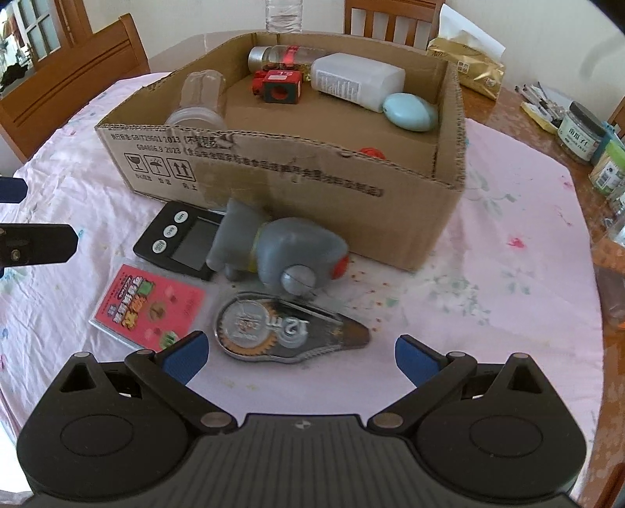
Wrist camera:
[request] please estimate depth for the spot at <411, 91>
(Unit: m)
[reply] 0.278 metres.
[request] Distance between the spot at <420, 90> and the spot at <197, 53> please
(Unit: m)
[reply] 0.438 metres.
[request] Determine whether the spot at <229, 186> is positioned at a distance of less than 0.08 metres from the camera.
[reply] No.
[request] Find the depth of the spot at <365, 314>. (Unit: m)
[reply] 0.167 metres.
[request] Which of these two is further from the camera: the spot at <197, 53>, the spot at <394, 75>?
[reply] The spot at <197, 53>.
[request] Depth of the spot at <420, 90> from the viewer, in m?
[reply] 0.272 metres.
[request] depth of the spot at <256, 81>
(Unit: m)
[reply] 0.253 metres.
